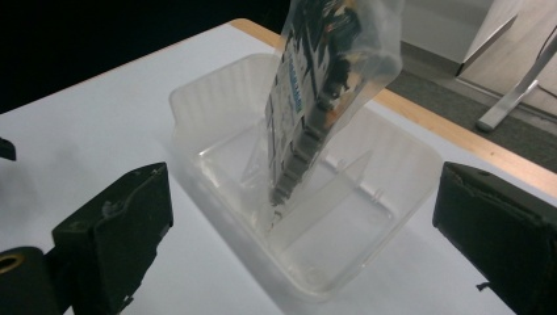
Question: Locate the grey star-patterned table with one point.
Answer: Can't see any grey star-patterned table

Question: I want to know how far point <269, 222> is from the camera. Roughly is fine. Don't use digits.
Answer: Twenty-eight centimetres

Question: Along the viewing direction, how far away is point <100, 42>? Roughly is fine. Don't use digits.
Answer: One hundred twelve centimetres

Question: Point to the tub.
Answer: <199, 110>

Question: Guess how far the bag is from the lens. Roughly is fine. Don't use digits.
Answer: Fifteen centimetres

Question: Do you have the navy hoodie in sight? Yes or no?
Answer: No

